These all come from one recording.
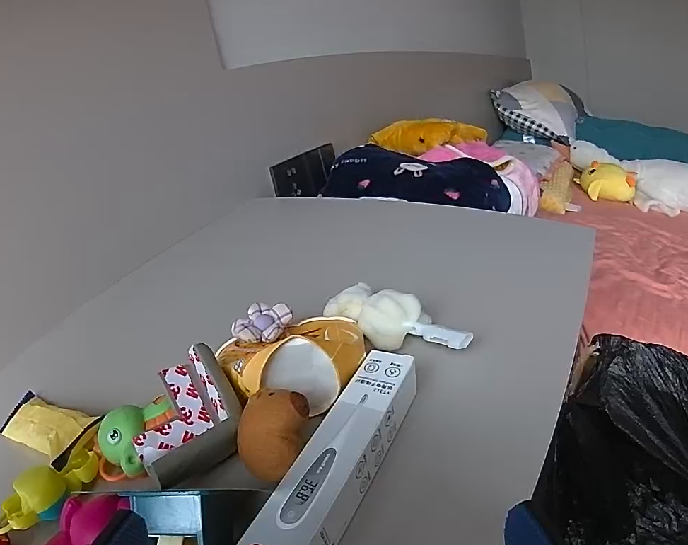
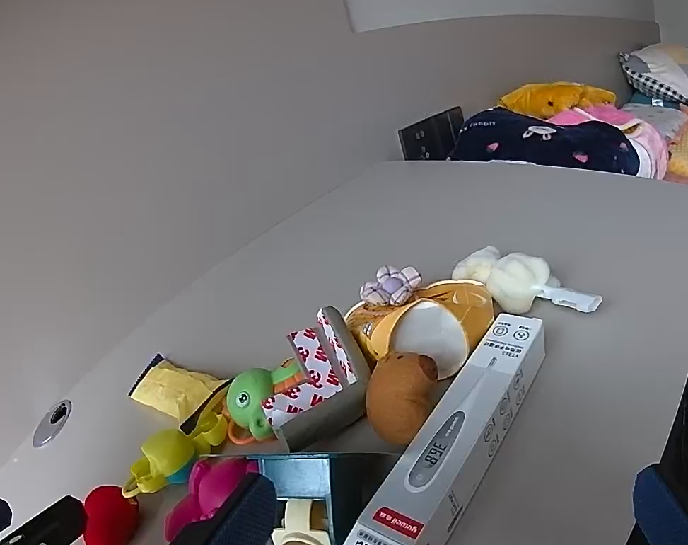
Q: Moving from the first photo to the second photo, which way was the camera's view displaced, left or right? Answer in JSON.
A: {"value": "left"}
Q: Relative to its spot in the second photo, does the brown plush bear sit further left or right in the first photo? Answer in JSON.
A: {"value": "left"}
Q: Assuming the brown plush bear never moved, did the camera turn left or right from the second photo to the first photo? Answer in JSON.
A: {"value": "right"}
